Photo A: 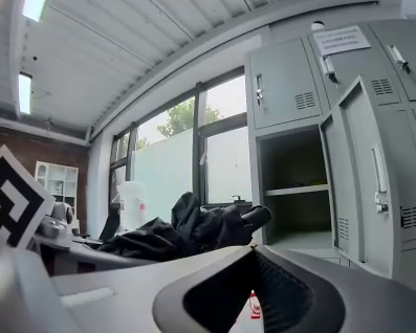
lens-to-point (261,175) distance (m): 0.555
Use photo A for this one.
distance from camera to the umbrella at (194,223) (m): 0.187
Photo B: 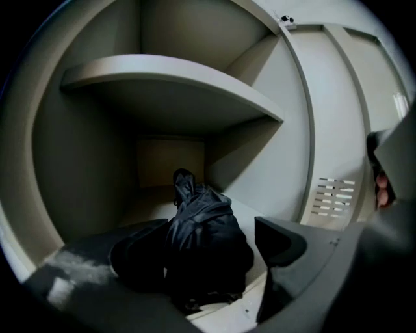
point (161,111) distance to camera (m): 0.152
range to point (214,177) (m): 0.367
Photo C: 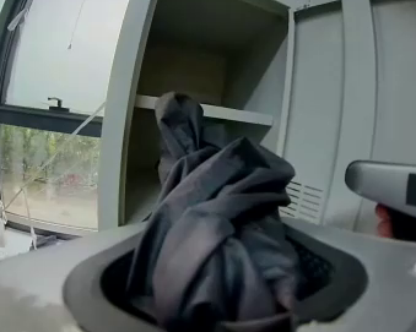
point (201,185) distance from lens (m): 0.090
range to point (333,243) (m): 0.074
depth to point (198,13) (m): 0.306
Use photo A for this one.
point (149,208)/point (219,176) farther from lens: point (149,208)
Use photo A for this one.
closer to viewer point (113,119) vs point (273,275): point (273,275)
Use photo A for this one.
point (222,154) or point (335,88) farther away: point (222,154)
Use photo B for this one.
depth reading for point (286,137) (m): 0.140
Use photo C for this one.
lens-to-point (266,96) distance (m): 0.361
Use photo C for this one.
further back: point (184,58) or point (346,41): point (184,58)
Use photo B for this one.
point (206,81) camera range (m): 0.082
